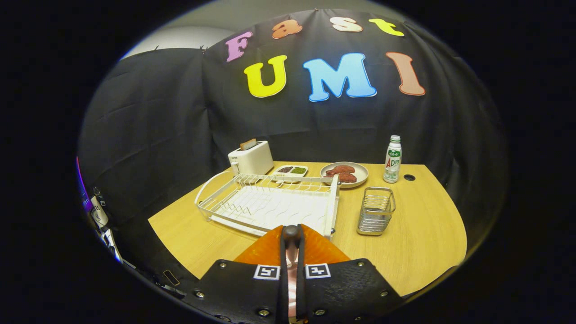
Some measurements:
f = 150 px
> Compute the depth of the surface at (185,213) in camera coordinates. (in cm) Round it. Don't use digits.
forty-eight centimetres
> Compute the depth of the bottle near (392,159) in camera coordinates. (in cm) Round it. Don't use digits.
forty-four centimetres
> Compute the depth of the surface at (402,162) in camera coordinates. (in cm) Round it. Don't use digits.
sixty-one centimetres
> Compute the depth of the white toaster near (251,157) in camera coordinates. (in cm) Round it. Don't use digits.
sixty-three centimetres
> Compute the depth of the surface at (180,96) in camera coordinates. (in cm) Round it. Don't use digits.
sixty-seven centimetres
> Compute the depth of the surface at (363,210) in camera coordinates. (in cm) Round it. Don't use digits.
twenty-eight centimetres
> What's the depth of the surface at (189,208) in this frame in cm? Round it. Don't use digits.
fifty-three centimetres
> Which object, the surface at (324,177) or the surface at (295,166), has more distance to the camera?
the surface at (295,166)
